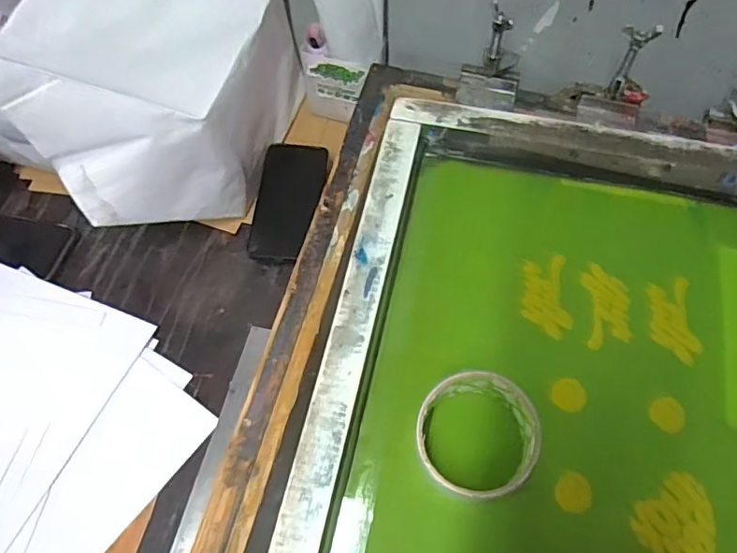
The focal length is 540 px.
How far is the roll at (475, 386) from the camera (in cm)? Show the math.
Opposite edges: (477, 370), (477, 499)
Real size ≈ 9.2 cm
Size in the image = 499 - 370 = 129 px
Depth = focal length × real size / size in the image = 540 × 9.2 / 129 = 38.5 cm
